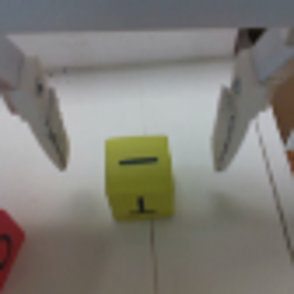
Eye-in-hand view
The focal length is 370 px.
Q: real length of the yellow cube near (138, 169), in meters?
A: close to 0.045 meters
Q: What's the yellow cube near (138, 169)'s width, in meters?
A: 0.032 meters or so.
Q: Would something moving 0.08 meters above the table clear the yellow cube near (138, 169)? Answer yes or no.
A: yes
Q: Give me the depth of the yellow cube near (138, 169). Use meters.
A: The camera is 0.189 meters from the yellow cube near (138, 169).
